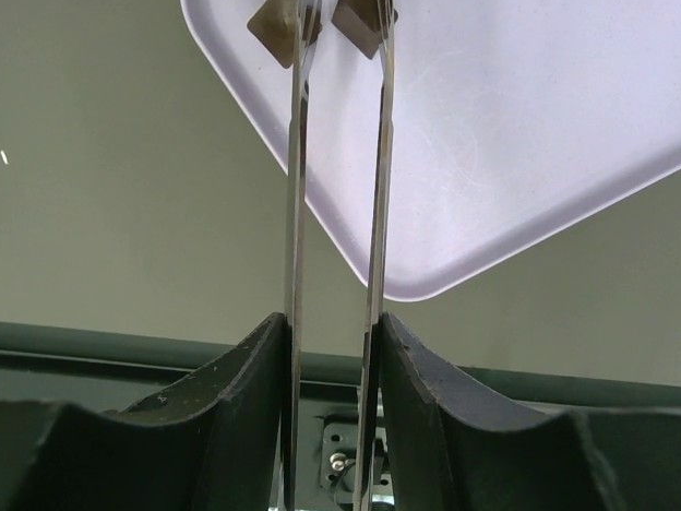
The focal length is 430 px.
1. How far into the scene is the spot at x=580, y=248, counting from the camera, in millimeters? Reply in plain English.
Estimated at 256 mm.
2. i need the depth for the spot at x=301, y=401
Report lengths in millimeters. Reply in plain English.
Around 310 mm.
3. Which lies at the greater depth: the spot at x=509, y=380 or the spot at x=430, y=46? Reply in plain English.
The spot at x=509, y=380 lies farther out.
4. Is the spot at x=98, y=307 more remote from the camera than the spot at x=363, y=183?
yep
5. What's the range from the camera to the spot at x=219, y=211, in millimeters? Reply in plain English.
That's 260 mm.
